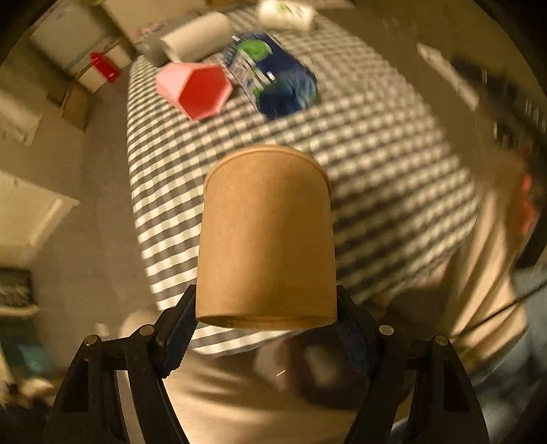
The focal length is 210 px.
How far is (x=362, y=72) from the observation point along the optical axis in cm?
19.5

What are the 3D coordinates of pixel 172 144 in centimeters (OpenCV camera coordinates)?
(-10.9, -10.4, 21.2)

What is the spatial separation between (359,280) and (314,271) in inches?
4.26

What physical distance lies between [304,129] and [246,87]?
7.2 cm

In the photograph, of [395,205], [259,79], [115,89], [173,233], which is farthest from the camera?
[115,89]

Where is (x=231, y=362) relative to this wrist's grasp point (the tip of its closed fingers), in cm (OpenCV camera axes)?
(-3.4, 9.4, 4.9)

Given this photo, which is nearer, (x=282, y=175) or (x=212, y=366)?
(x=282, y=175)

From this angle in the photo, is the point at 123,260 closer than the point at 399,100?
No

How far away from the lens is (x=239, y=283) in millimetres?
73

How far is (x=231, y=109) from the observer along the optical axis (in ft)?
0.68

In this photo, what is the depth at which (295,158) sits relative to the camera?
92mm

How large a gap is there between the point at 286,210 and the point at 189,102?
0.18m

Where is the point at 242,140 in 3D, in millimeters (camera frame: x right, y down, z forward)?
(-24, -95, 200)

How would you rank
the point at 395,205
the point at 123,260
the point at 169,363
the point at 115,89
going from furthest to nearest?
1. the point at 115,89
2. the point at 123,260
3. the point at 395,205
4. the point at 169,363

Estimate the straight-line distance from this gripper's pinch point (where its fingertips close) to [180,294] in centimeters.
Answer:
10.1

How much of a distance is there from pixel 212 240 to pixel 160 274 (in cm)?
14.0

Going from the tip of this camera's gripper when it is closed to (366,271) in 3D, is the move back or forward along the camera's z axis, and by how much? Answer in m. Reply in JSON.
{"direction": "forward", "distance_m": 0.035}

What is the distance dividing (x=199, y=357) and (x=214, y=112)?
26.5 cm

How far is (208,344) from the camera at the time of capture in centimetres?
17.5

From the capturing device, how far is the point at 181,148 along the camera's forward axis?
8.23 inches

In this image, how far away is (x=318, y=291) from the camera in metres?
0.08

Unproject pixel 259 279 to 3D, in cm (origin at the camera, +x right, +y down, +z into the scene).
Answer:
(-0.2, 1.6, 7.3)

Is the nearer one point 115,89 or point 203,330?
point 203,330

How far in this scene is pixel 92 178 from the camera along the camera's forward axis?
0.86 metres

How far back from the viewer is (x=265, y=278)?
0.07 metres

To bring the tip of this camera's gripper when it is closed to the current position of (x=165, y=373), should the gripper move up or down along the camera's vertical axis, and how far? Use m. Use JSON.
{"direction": "down", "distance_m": 0.018}

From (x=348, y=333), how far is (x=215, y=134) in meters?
0.22
